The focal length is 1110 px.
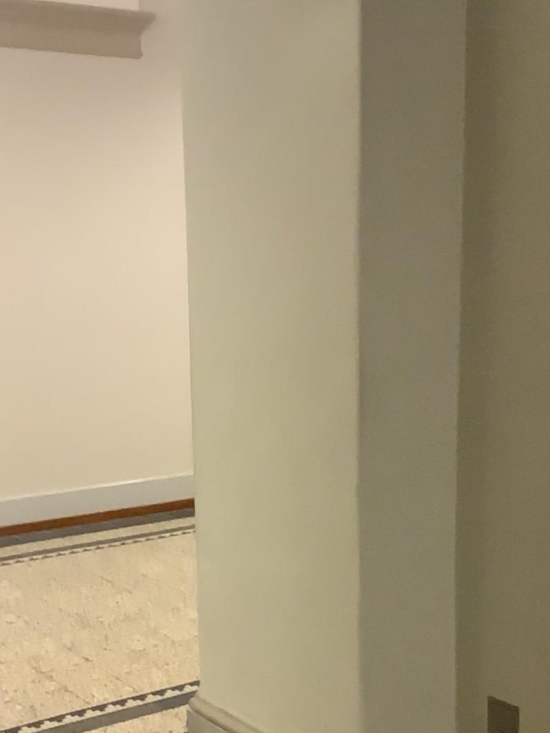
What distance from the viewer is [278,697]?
117 inches

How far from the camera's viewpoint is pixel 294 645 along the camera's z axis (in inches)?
114

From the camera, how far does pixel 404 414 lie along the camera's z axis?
268 centimetres

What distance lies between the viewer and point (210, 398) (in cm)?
308

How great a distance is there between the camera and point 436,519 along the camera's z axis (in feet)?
9.07

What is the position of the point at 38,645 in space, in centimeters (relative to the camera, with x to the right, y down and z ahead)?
(-96, 112, 435)

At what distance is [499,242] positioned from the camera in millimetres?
2664

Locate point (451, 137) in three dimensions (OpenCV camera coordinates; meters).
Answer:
(0.41, -0.53, 2.68)

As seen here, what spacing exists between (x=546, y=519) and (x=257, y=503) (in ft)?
2.58

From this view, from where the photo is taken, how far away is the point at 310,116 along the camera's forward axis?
269 cm

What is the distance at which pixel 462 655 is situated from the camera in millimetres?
2848

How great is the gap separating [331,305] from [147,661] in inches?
81.8

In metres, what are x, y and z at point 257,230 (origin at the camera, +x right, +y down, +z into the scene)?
(-0.05, -0.35, 2.91)

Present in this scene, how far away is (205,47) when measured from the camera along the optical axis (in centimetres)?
298
